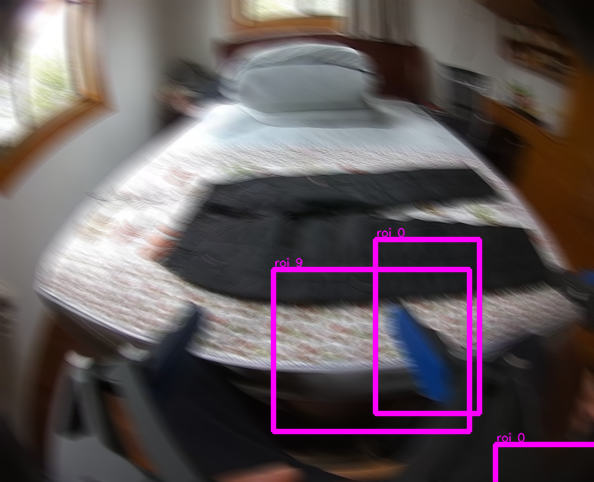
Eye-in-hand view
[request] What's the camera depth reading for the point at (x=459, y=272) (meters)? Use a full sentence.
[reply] In camera coordinates, the point at (x=459, y=272) has a depth of 0.367 m.
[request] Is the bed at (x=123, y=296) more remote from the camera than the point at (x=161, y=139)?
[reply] no
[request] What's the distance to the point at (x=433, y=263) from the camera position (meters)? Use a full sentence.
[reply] In camera coordinates, the point at (x=433, y=263) has a depth of 0.391 m.
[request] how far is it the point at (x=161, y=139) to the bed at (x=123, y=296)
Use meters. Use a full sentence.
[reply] A string stretched from the point at (x=161, y=139) to the bed at (x=123, y=296) would measure 1.899 m.
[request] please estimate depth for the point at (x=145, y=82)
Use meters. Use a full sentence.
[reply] The point at (x=145, y=82) sits 1.223 m from the camera.
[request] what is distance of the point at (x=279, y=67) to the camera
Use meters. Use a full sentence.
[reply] Along the camera's viewing axis, the point at (x=279, y=67) is 0.838 m out.
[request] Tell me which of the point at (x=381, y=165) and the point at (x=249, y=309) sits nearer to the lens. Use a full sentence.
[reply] Out of the point at (x=381, y=165) and the point at (x=249, y=309), closest to the camera is the point at (x=249, y=309).
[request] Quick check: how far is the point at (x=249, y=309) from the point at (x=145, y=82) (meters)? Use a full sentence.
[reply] Going straight from the point at (x=249, y=309) to the point at (x=145, y=82) covers 2.088 m.
